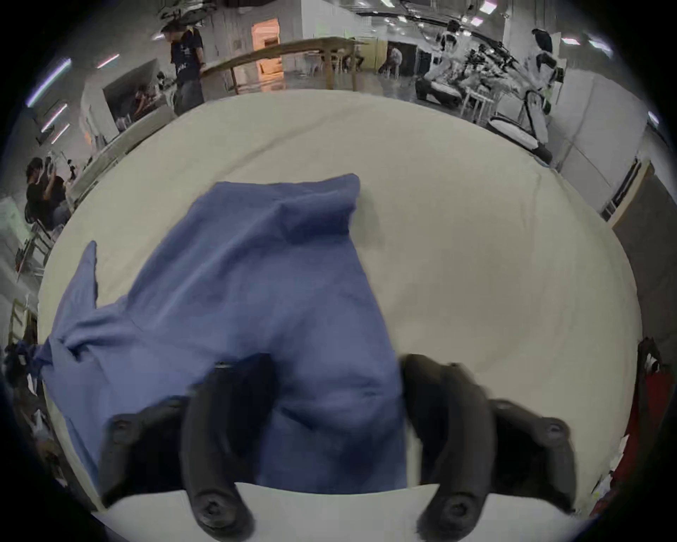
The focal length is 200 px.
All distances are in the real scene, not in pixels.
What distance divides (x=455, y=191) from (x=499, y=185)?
0.099 meters

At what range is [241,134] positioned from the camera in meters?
0.275

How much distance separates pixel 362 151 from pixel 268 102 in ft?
1.462

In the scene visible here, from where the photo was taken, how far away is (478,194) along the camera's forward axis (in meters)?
0.185

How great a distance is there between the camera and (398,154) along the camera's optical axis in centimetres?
21.8

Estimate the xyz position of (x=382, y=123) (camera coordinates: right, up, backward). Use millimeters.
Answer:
(75, 257, -282)

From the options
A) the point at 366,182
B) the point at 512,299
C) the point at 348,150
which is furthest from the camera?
the point at 348,150

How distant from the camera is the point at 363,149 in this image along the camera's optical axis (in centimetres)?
22.3

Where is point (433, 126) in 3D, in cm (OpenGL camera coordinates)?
(19.1, 29.0, -30.2)

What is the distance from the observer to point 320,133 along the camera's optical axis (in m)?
0.252

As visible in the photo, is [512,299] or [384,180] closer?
[512,299]

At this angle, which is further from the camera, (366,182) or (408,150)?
(408,150)

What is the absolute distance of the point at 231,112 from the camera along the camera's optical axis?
399 mm

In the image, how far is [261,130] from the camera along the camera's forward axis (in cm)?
27.5

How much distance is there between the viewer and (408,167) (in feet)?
0.665

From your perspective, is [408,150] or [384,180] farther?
[408,150]

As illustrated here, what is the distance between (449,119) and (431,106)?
2.794 metres

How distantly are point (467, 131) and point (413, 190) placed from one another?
1.140ft

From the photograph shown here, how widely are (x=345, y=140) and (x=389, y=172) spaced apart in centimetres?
9.3

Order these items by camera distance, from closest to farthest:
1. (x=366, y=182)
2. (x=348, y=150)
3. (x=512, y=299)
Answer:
(x=512, y=299) → (x=366, y=182) → (x=348, y=150)

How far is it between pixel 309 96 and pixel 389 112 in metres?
0.257

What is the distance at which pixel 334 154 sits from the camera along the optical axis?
0.215 meters

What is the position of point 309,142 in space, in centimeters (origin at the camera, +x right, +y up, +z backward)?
(-4.0, 17.5, -23.5)
